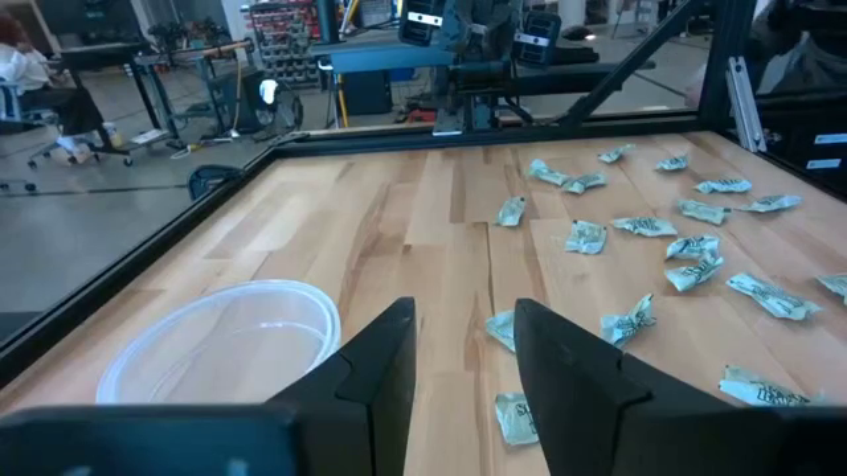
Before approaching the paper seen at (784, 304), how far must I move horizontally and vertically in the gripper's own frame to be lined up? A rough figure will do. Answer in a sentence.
In the end effector's frame, pointing the fingers straight at the paper seen at (784, 304) calls for a shift of 20 cm right and 7 cm down.

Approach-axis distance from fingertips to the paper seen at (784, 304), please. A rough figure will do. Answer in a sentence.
The paper seen at (784, 304) lies ahead of the gripper tips, along the gripper axis, by 13 cm.

